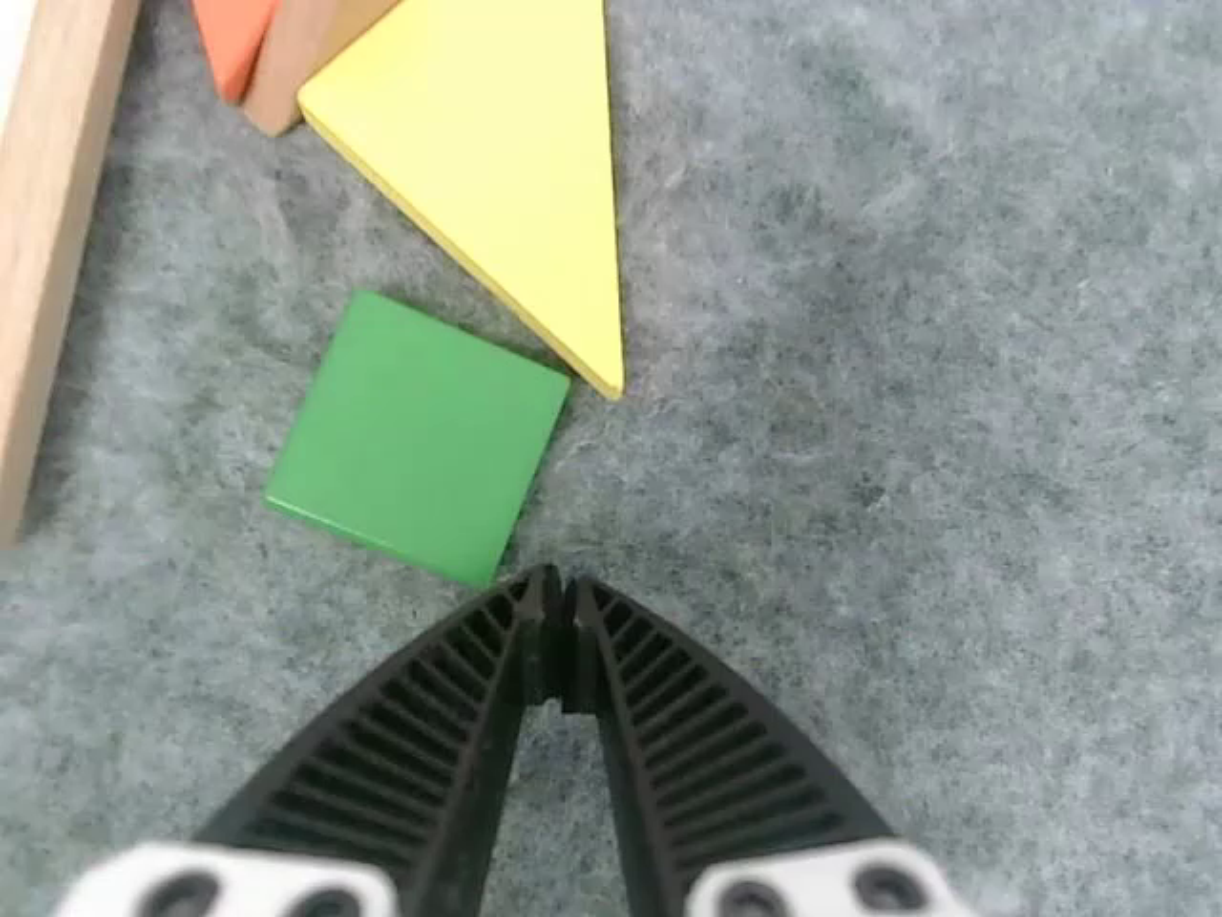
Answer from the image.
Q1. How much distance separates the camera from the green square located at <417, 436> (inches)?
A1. 5.0 in

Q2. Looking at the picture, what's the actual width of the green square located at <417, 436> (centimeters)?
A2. 3.4 cm

